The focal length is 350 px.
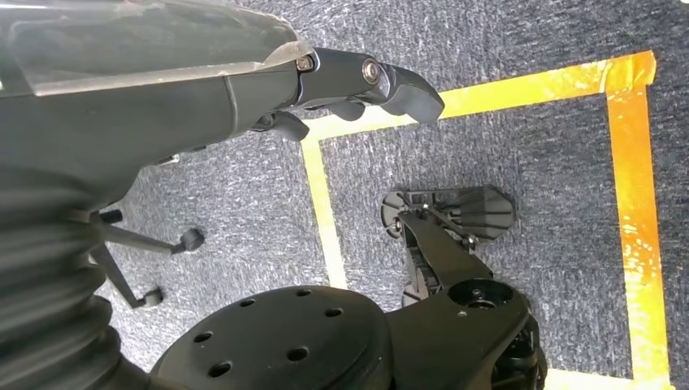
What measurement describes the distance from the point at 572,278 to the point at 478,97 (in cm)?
33.7

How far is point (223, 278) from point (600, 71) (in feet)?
3.111

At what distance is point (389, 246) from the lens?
0.715 m

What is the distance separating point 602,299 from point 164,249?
3.396ft

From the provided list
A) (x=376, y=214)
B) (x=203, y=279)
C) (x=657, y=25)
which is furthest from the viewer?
(x=203, y=279)

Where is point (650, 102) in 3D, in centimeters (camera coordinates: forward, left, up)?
(47.7, -42.0, 12.3)

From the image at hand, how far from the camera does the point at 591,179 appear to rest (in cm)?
53.0

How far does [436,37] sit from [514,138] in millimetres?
210

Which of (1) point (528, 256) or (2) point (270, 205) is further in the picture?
(2) point (270, 205)

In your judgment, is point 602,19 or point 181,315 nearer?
point 602,19

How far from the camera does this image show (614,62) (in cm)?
48.4

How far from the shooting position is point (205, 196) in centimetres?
93.1

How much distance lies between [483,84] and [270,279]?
663 mm

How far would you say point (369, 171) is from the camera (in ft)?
2.287

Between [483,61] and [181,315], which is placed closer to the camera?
[483,61]

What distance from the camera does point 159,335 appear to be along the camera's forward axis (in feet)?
3.947

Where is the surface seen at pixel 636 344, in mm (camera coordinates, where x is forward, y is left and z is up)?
(553, -464, -242)

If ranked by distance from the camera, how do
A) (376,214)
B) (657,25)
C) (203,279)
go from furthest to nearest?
(203,279)
(376,214)
(657,25)

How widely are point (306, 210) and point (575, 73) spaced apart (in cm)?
55.1

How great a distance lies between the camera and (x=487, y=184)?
0.602 metres

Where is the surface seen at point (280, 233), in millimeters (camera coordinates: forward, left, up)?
(840, 154, -99)

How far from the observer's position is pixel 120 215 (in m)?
1.131

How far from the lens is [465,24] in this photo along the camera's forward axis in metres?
0.558
